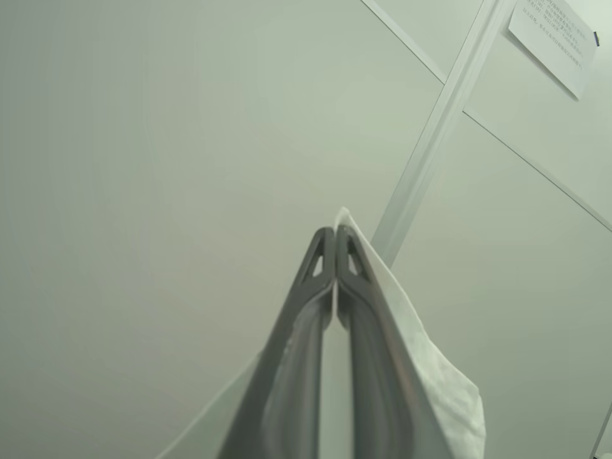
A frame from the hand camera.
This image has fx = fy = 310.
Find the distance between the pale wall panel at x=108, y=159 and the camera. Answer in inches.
17.1 in
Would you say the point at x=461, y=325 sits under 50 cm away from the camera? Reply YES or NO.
NO
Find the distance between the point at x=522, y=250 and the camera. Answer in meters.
0.701 m
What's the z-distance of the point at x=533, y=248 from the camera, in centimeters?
71.2 cm
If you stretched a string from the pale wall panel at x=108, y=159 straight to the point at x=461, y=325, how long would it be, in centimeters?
72.6 cm
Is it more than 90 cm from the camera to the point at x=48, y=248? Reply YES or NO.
NO
